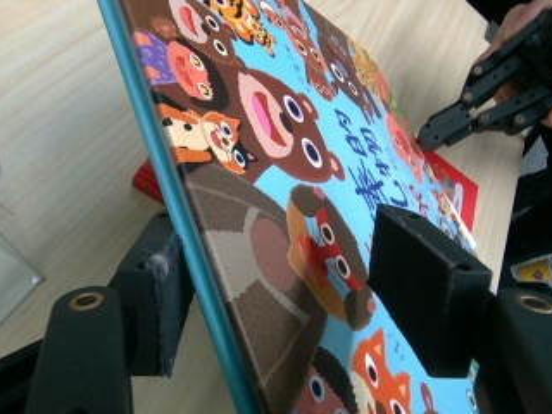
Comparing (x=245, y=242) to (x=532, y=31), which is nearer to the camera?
(x=245, y=242)

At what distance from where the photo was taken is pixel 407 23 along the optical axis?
41.5cm

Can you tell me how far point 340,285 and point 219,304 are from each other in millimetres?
48

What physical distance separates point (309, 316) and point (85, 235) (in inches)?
6.04

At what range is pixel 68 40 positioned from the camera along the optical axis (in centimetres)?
22.8

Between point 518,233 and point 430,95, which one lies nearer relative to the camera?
point 430,95

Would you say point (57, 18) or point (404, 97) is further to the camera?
point (404, 97)

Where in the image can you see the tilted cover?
(275, 111)

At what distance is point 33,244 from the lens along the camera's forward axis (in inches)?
7.15

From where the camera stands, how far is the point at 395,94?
362 mm

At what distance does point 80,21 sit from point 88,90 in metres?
0.053

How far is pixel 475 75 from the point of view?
0.975 ft

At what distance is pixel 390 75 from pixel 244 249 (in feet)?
1.114

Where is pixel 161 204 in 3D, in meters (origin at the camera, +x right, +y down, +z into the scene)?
(-0.068, -0.002, 0.219)

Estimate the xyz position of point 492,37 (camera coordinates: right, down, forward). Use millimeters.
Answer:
(274, -216, 491)

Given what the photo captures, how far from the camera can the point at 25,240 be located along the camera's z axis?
0.181 metres

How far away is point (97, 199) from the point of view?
204 mm

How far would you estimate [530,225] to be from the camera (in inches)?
20.10
